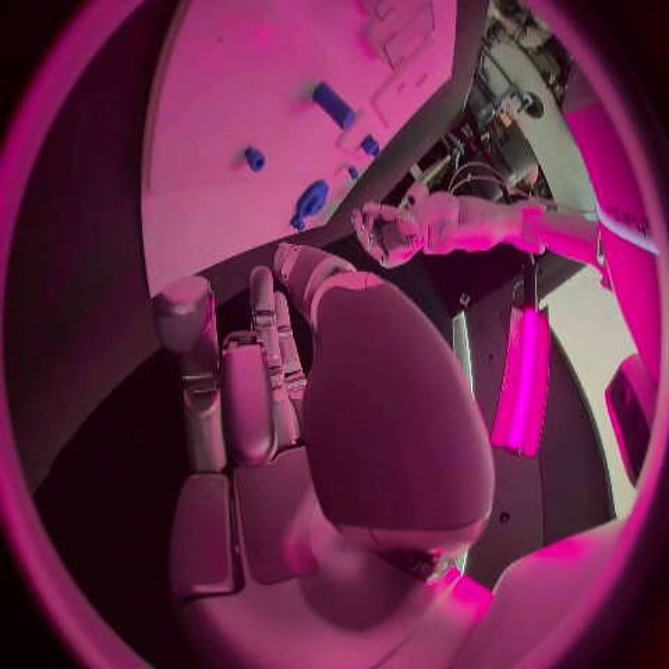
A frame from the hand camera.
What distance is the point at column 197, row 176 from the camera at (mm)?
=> Approx. 103mm
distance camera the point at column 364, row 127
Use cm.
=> Approx. 20.0cm
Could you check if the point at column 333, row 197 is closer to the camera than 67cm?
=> Yes
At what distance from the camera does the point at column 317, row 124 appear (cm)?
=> Approx. 15.1cm
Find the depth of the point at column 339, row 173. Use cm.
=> Approx. 27.7cm
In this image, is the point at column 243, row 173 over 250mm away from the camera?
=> No
